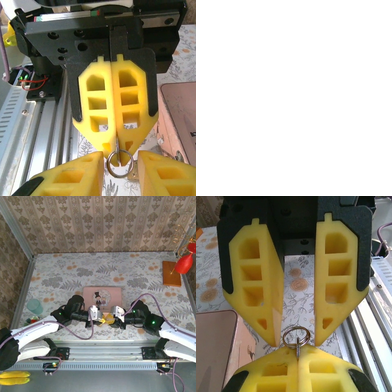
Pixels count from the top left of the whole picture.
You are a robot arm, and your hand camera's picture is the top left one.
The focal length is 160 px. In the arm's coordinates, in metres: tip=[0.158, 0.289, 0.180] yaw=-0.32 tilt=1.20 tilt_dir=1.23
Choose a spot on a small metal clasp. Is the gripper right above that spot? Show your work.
Small metal clasp: at (177, 154)
Spot straight below the gripper: (121, 158)
Offset right in the picture ≈ 0.073 m
Offset up in the picture ≈ 0.044 m
Picture right, in the arm's axes = (cos(yaw), sin(yaw)) = (cos(-0.32), sin(-0.32)) = (0.949, -0.315)
Picture up, in the arm's axes = (-sin(yaw), cos(yaw)) = (0.315, 0.949)
Move = offset right × picture right + offset up × picture up = 0.073 × (0.949, -0.315) + 0.044 × (0.315, 0.949) = (0.083, 0.019) m
Target = tip + move = (0.158, 0.289) + (0.083, 0.019) = (0.241, 0.308) m
Distance to move = √(0.083² + 0.019²) = 0.085 m
Lined up (within 0.02 m)? 0.085 ≥ 0.02, so no
